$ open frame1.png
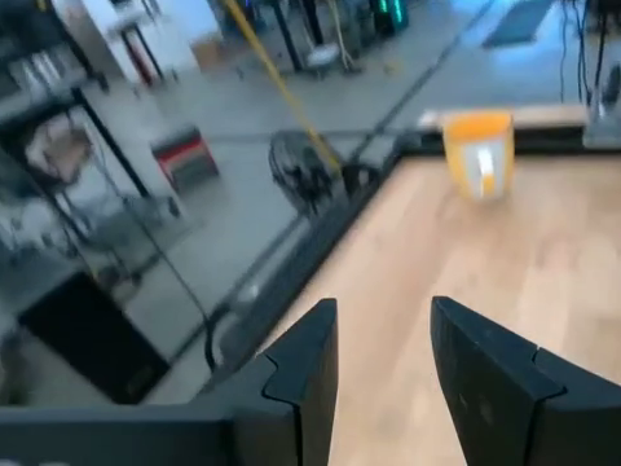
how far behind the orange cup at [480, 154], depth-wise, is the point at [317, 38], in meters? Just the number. 4.41
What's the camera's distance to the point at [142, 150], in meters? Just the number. 4.35
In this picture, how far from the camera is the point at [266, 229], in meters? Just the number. 2.38
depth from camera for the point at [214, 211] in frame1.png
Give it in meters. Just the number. 2.79
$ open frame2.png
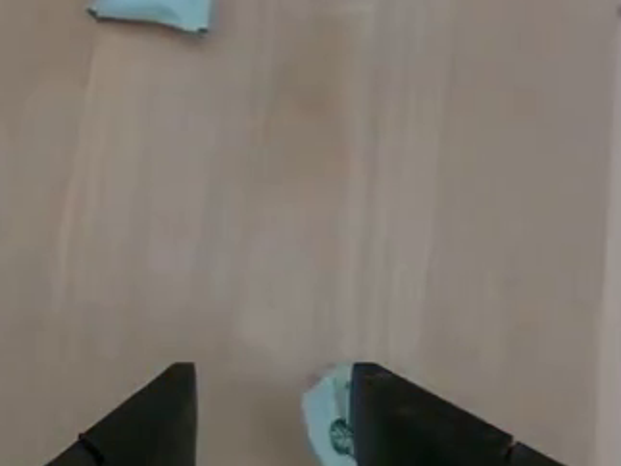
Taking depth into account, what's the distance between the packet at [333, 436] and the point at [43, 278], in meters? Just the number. 0.08
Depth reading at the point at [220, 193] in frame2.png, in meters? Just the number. 0.16
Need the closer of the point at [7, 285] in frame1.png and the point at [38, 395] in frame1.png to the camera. point at [7, 285] in frame1.png
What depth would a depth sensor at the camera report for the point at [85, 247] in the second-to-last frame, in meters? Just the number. 2.86
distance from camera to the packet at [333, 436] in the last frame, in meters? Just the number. 0.15
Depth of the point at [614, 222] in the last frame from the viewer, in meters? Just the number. 0.18
